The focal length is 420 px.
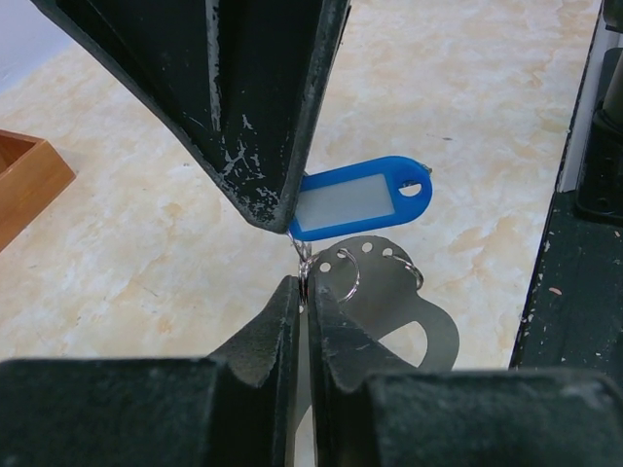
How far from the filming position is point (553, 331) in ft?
0.77

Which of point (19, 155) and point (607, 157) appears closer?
point (607, 157)

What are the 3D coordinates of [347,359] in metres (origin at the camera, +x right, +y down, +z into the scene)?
(0.007, 0.023, 0.078)

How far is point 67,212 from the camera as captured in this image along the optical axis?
15.23 inches

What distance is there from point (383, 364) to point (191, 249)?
26.8cm

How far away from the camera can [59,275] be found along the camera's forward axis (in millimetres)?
336

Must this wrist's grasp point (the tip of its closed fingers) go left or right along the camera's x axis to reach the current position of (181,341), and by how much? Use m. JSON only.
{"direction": "left", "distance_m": 0.083}

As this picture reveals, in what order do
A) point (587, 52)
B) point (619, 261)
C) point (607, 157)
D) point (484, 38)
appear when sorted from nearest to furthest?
point (619, 261) < point (607, 157) < point (587, 52) < point (484, 38)

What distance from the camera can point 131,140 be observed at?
442mm

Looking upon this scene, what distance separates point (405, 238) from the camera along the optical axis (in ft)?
0.97

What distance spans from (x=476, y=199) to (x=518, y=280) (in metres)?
0.07

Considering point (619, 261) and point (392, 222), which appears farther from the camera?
point (619, 261)

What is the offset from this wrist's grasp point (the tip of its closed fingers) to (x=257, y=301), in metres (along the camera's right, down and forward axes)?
(-0.034, 0.027, 0.136)

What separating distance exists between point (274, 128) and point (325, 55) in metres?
0.03

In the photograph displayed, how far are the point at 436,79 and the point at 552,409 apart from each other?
0.42 metres

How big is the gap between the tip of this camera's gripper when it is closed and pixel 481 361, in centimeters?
13.8

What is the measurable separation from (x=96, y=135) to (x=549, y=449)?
52.0 cm

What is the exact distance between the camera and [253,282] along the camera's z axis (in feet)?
0.97

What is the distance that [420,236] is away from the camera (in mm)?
294

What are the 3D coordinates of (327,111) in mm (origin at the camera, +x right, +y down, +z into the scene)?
(15, -118, 408)

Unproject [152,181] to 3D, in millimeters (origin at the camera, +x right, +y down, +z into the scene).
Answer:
(-150, -49, 391)

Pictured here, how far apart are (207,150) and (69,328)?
0.845 ft

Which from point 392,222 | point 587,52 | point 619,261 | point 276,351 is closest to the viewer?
point 276,351

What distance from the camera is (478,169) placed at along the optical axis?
0.32 metres

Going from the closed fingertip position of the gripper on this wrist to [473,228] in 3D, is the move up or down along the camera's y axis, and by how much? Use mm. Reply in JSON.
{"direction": "up", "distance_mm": 23}

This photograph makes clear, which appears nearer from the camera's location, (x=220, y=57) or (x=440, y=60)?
(x=220, y=57)

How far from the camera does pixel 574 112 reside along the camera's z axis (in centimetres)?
34.6
